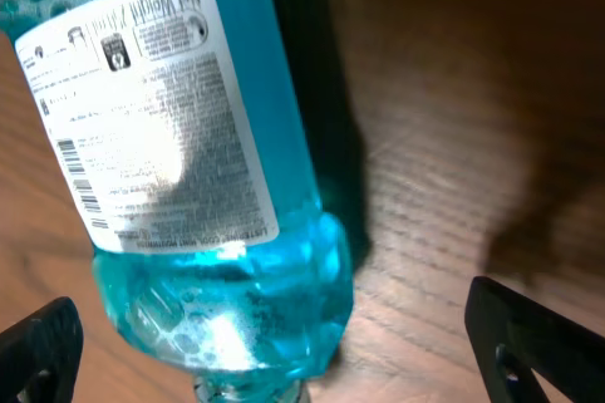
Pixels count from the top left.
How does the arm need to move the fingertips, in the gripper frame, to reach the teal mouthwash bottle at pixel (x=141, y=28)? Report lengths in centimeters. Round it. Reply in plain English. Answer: To bring the fingertips to the teal mouthwash bottle, the gripper must move 2 centimeters to the left, 6 centimeters up and 1 centimeter forward.
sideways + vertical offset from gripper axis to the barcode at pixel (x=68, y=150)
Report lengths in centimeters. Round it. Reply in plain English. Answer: Before approaching the barcode at pixel (x=68, y=150), the arm must first move 4 centimeters to the left and 4 centimeters up.
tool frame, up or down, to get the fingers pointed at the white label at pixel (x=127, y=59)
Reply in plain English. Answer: In the gripper frame, pointing straight at the white label at pixel (x=127, y=59) requires the gripper to move up.
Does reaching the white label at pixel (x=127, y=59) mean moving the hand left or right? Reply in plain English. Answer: Relative to the gripper, the white label is on the left.
